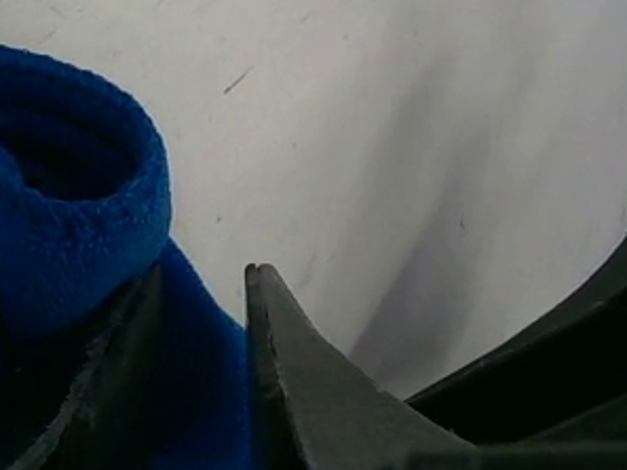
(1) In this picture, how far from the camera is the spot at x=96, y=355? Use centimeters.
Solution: It's 10.1 cm away.
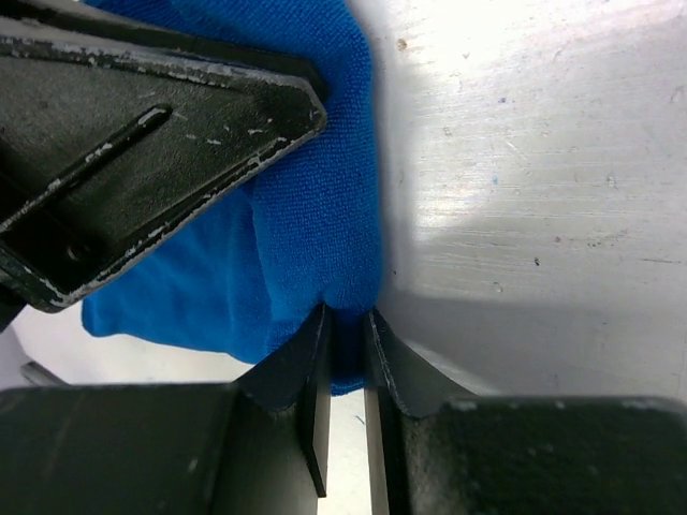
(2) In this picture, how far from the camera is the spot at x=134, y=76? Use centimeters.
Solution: It's 8.9 cm away.
